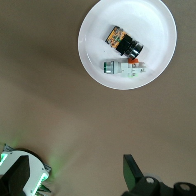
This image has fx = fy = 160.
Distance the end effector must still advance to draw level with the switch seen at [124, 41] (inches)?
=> 5.7 in.
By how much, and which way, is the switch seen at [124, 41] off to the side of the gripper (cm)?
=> Right: 8.1 cm.
